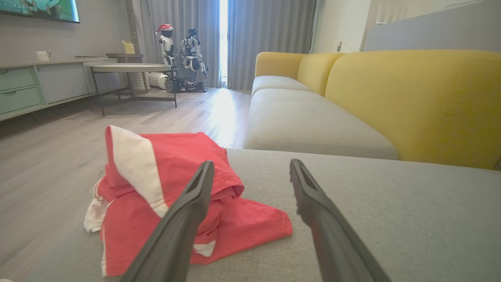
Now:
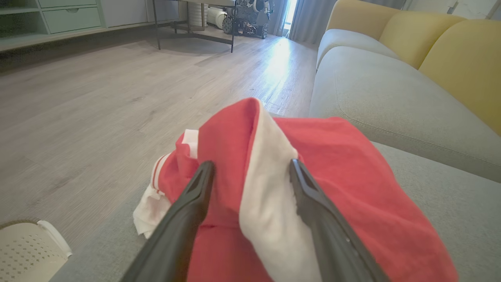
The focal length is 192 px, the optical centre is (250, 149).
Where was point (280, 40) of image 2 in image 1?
[220, 90]
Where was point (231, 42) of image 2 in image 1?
[174, 99]
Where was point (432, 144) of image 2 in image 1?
[320, 144]
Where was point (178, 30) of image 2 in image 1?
[122, 96]
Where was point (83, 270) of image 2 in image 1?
[48, 261]
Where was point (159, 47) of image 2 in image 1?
[103, 114]
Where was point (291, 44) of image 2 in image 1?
[230, 92]
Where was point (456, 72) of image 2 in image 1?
[344, 92]
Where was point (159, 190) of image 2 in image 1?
[99, 197]
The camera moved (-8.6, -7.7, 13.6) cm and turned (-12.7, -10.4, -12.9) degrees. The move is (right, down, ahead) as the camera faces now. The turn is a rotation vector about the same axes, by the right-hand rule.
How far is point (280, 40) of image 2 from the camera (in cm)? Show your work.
In image 1: (220, 90)
Lens distortion: small
Corrected for the turn = (220, 90) rotated by (12.7, 10.4, 12.9) degrees = (274, 38)
Parallax in x = 274 − 280 = -6 px, too small to triangulate
Depth by eye ≈ 299.2 cm
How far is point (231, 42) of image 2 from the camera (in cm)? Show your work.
In image 1: (174, 99)
Lens distortion: small
Corrected for the turn = (174, 99) rotated by (12.7, 10.4, 12.9) degrees = (225, 41)
Parallax in x = 225 − 231 = -6 px, too small to triangulate
Depth by eye ≈ 198.5 cm
